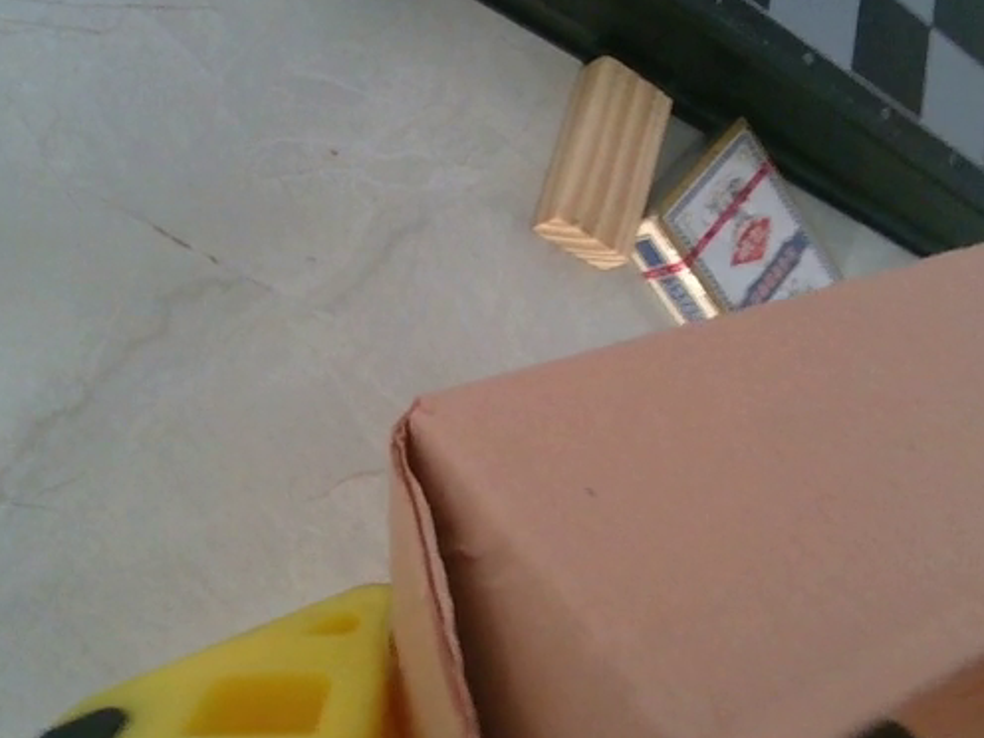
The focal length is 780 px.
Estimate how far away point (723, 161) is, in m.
0.255
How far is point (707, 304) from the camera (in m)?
0.247
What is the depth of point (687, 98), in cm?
26.6
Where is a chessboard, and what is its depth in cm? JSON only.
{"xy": [897, 12], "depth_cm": 27.4}
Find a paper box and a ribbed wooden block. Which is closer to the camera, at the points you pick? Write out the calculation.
Paper box: pixel (695, 550), depth: about 5.7 cm
Ribbed wooden block: pixel (598, 187), depth: about 23.4 cm
Comparison: 5.7 < 23.4
Closer to the camera: paper box
